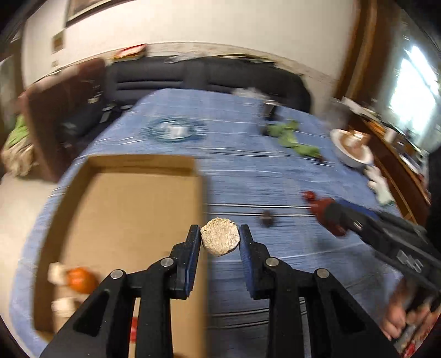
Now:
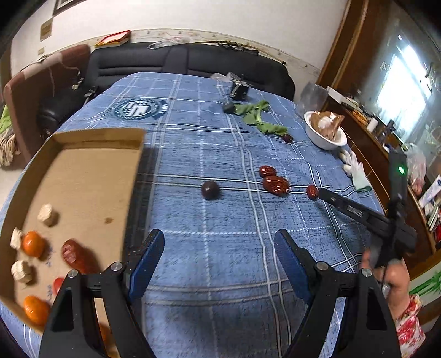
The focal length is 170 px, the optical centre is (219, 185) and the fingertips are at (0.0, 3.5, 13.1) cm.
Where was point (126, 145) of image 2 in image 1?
[173, 172]
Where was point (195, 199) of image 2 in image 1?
[253, 227]
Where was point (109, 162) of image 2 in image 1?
[159, 190]
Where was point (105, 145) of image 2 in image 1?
[151, 171]
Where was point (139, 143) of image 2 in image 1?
[190, 171]
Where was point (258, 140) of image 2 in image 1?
[297, 164]
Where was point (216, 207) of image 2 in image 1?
[273, 234]
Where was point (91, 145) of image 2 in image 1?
[134, 170]
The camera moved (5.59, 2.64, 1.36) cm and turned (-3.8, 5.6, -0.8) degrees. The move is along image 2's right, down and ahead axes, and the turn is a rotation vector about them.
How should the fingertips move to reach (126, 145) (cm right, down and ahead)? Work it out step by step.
Match in image 1: (173, 172)
Lens distortion: too large to triangulate
Estimated depth ≈ 24.6 cm
Right of the camera ≈ -15.5 cm
Down from the camera ≈ -6.6 cm
Offset = (right, down, depth) - fingertips = (-15.5, -6.6, 24.6) - (0.0, 3.5, 13.1) = (-15.5, -10.1, 11.5) cm
Between the fingers? no
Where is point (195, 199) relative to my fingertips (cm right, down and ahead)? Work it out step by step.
Match in image 1: (253, 227)
Lens distortion: small
Without the rotation = (253, 227) rotated by (3.8, -5.6, 0.8) degrees = (235, 215)
Shift in x = 235 - 195 = 40 px
Pixels from centre = 235 - 219 = 16 px
Depth = (focal length · move right - pixels from centre · move ahead) / shift = (170 · 5.59 - 16 · 1.36) / 40 = (950.3 - 21.76) / 40 = 928.54 / 40 = 23.2 cm
Right of the camera = (x - centre x) · depth / focal length = (195 - 219) · 23.2 / 170 = -3.3 cm
Down from the camera = (y - centre y) · depth / focal length = (199 - 185) · 23.2 / 170 = 1.9 cm
Offset = (right, down, depth) - fingertips = (-3.3, 1.9, 23.2) - (0.0, 3.5, 13.1) = (-3.3, -1.6, 10.1) cm
Between the fingers? no
